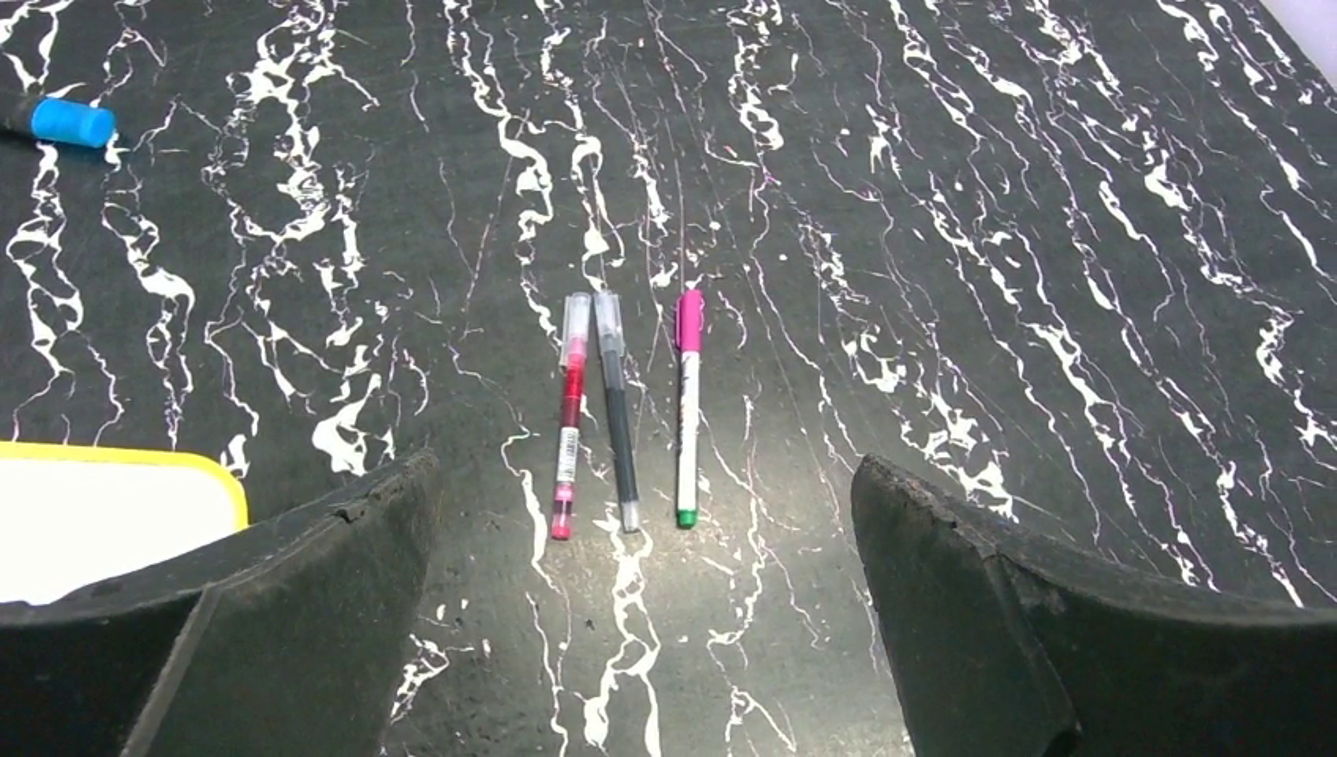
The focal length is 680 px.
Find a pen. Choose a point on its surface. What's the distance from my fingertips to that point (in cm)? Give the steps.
Where the fingertips would meet: pixel (645, 466), depth ≈ 14.9 cm
Pen: pixel (606, 300), depth ≈ 40.2 cm
Forward = object depth − fingertip depth = 40.2 − 14.9 = 25.3 cm
Right of the fingertips ≈ -2.7 cm
Down from the fingertips ≈ -6.7 cm
Straight-line distance = √(forward² + right² + down²) = √(25.3² + (-2.7)² + (-6.7)²) = 26.3 cm
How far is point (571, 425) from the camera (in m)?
0.371
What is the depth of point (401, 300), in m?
0.394
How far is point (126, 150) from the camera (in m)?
0.407
